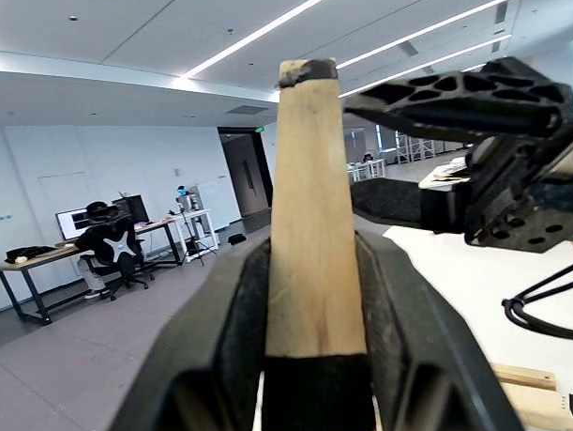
From where the picture was taken, pixel (245, 406) is about 6.2 cm away.
From the viewpoint of this photo, pixel (354, 340) is 7.6 cm away.
Out of pixel (509, 192) and pixel (431, 86), closest to the camera is pixel (431, 86).
In this image, the depth of pixel (261, 293) is roughly 7.7 cm.
A straight line from pixel (431, 86) to pixel (280, 158) would be 6.7 cm long.
Pixel (387, 275) sits 6.5 cm from the camera.
Relative to the camera, pixel (280, 158) sits at a depth of 10.4 cm.
A straight line from pixel (509, 192) to pixel (261, 293) would be 13.9 cm long.
